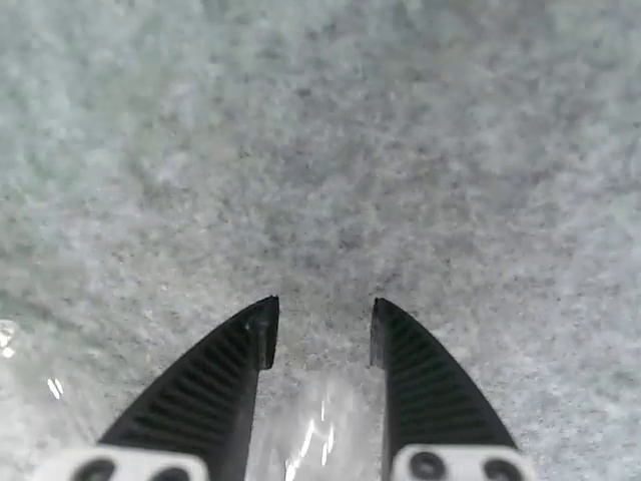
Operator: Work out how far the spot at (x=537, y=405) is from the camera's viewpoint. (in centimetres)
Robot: 14.4
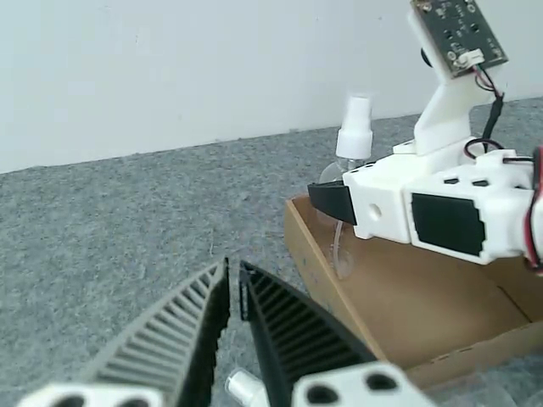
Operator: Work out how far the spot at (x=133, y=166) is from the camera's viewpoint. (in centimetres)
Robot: 47.5
